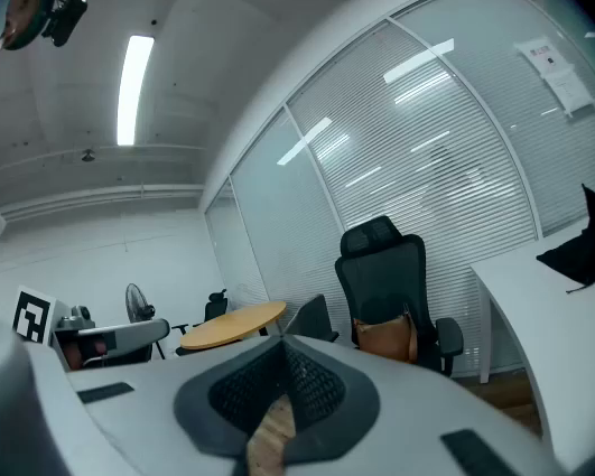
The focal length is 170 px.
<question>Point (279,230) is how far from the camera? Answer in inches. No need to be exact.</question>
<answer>62 inches</answer>
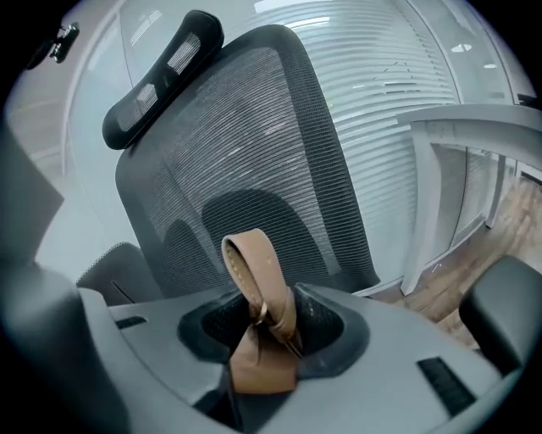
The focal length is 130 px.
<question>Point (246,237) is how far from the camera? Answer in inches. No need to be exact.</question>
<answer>3 inches</answer>
